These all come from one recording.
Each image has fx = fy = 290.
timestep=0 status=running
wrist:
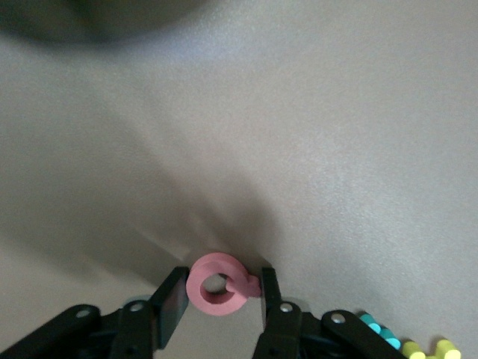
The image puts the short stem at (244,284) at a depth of 14.9 cm.
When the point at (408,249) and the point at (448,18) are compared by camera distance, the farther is the point at (408,249).
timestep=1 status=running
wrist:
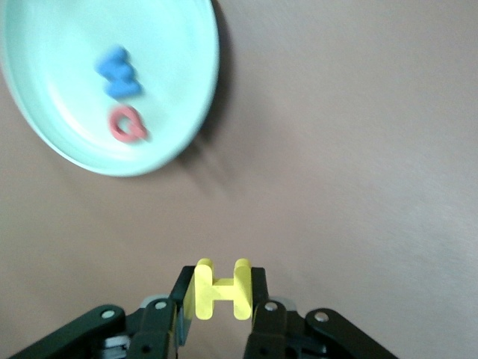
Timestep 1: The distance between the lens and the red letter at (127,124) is 25.9 cm.
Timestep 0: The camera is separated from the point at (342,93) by 13.2 cm.
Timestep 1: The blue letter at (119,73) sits 24.1 cm from the camera.
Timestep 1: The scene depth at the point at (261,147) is 24.3 cm.
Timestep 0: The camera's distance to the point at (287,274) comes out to 15.5 cm.
